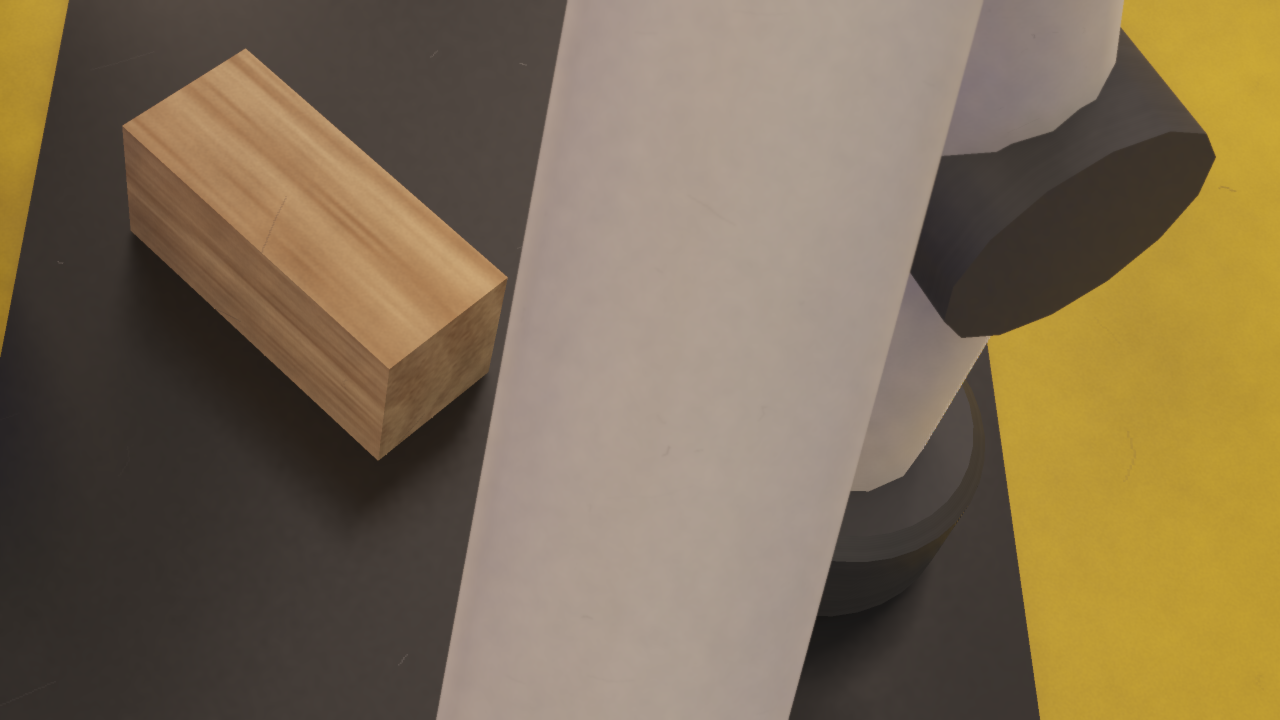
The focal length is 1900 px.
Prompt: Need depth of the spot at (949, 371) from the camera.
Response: 369 mm

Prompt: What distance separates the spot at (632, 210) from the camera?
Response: 184 mm

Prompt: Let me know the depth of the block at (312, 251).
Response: 409 mm

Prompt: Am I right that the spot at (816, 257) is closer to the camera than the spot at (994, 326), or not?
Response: Yes

